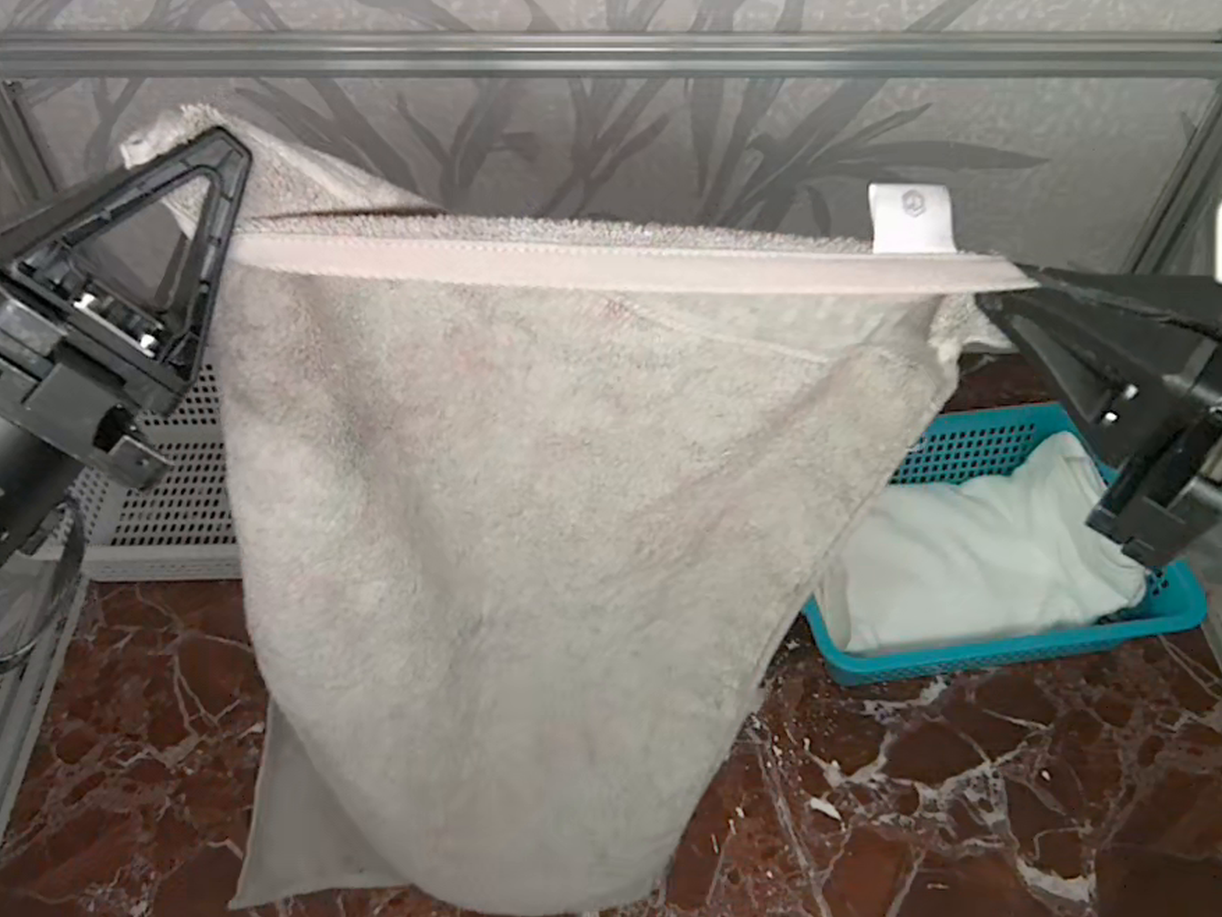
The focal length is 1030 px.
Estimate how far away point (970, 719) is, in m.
0.952
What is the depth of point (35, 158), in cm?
104.2
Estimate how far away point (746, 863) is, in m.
0.866
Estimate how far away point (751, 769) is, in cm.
91.7
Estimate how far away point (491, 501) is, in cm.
52.1
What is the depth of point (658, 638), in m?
0.617
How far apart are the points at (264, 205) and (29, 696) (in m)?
0.842
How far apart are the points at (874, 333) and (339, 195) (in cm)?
21.4
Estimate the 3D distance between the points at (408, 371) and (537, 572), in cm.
16.6
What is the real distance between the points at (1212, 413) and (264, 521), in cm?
36.5
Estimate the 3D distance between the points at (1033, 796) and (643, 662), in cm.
48.9
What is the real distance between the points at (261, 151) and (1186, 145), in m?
1.072
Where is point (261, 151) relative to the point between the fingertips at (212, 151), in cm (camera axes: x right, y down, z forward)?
1.5, -0.1, 0.3
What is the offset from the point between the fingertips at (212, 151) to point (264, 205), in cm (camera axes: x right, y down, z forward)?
1.4, 1.5, 0.9
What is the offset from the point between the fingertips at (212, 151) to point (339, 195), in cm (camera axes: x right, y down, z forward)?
3.6, 0.9, 2.3
